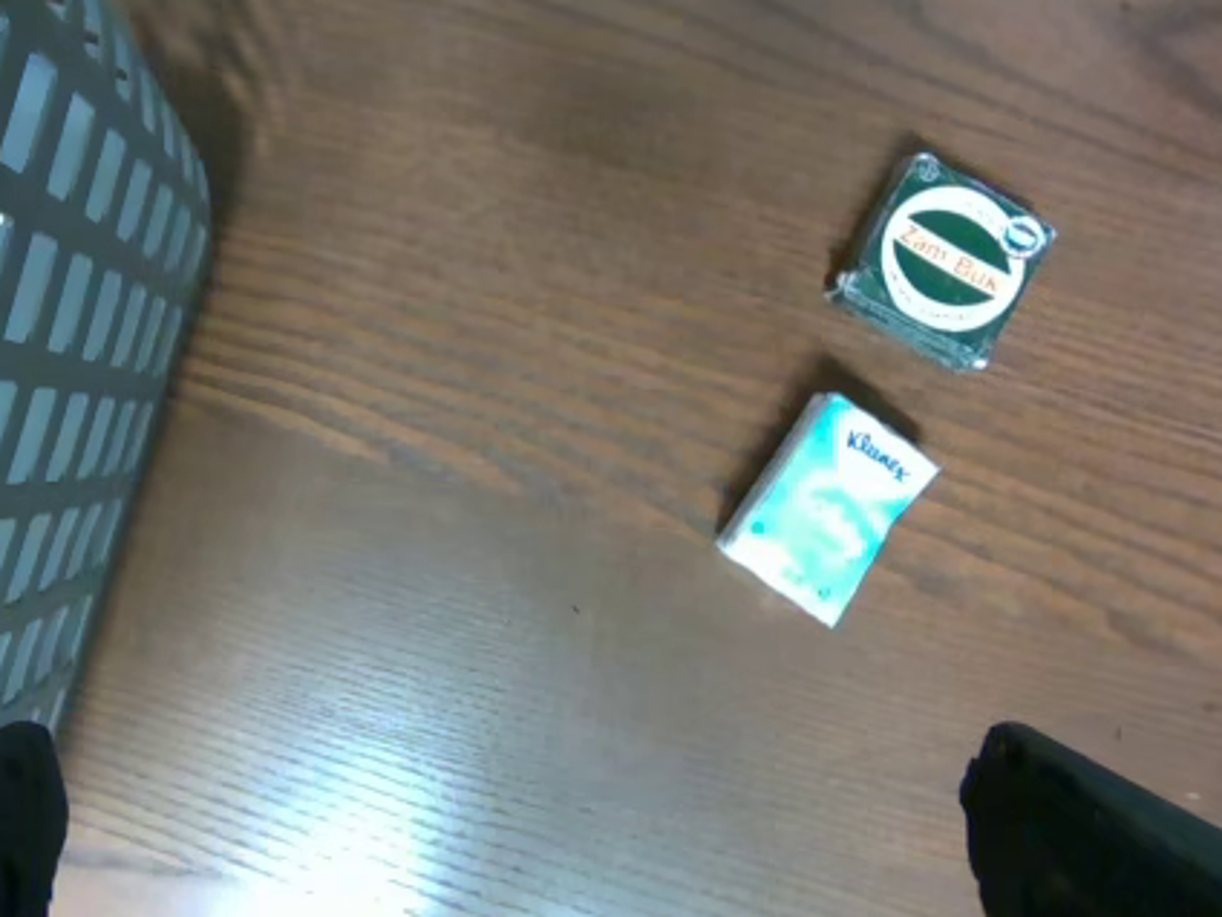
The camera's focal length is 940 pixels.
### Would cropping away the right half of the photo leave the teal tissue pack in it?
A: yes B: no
B

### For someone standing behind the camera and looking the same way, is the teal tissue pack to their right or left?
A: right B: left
A

